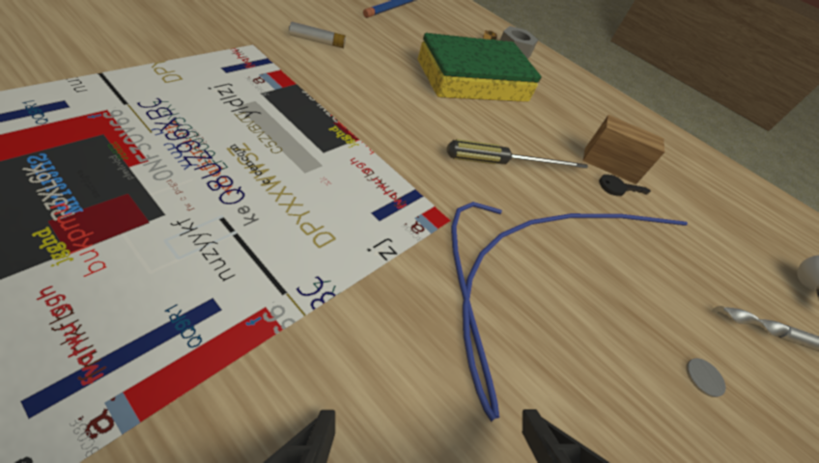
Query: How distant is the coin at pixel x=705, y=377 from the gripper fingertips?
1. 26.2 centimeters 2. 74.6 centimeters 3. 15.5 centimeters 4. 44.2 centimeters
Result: 3
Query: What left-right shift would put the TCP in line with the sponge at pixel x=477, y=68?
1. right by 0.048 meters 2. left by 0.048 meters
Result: 1
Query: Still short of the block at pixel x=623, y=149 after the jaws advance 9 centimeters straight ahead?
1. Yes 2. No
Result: 1
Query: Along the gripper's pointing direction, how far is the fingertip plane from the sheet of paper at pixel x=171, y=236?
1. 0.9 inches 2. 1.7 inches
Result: 2
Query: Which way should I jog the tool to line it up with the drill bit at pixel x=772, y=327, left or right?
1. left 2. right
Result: 2
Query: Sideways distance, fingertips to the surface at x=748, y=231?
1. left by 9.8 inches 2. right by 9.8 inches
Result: 2
